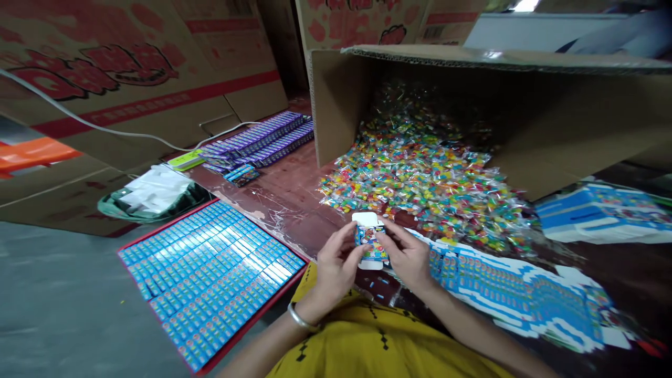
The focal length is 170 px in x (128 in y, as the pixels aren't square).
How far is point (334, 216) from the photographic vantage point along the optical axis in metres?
0.434

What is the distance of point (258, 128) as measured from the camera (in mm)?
573

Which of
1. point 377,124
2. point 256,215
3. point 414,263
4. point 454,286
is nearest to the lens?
point 414,263

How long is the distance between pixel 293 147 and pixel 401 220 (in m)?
0.496

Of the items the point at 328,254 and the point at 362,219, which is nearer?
the point at 328,254

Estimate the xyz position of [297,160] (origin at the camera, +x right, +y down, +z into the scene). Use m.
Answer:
(-0.153, -0.129, 0.594)

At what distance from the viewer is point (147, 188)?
89.2 centimetres

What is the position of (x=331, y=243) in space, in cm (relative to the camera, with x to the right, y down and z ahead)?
(-1.3, 11.9, 26.6)

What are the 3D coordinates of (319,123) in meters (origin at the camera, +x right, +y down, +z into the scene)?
(-0.044, -0.186, 0.359)

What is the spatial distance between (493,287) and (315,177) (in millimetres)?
521

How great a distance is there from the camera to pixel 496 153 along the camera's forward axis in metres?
0.457

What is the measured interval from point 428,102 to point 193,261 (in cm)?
104.6

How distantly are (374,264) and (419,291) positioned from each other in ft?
0.258

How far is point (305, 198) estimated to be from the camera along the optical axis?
476 mm

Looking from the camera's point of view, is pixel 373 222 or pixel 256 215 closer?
pixel 373 222

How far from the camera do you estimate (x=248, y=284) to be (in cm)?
48.2

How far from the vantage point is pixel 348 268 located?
0.257 meters

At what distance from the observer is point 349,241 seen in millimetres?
307

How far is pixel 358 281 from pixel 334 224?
16.1cm

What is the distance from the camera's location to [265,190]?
49.7 centimetres

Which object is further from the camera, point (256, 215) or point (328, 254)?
point (256, 215)

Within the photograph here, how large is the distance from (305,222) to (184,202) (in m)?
0.851

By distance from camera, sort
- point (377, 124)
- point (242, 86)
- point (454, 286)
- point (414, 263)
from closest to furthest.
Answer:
point (414, 263)
point (454, 286)
point (377, 124)
point (242, 86)
